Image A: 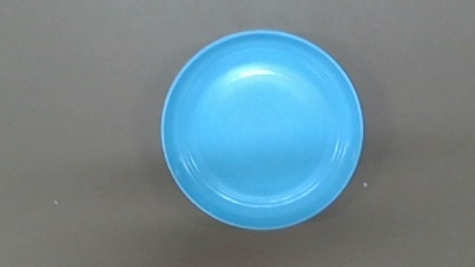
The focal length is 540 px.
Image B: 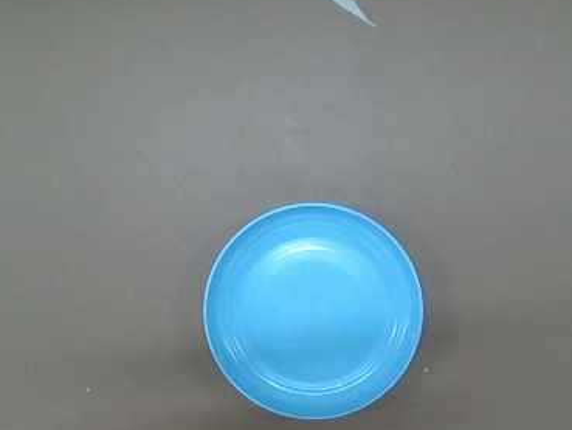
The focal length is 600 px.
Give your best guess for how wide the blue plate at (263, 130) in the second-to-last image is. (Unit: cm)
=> The blue plate at (263, 130) in the second-to-last image measures 20.0 cm across.
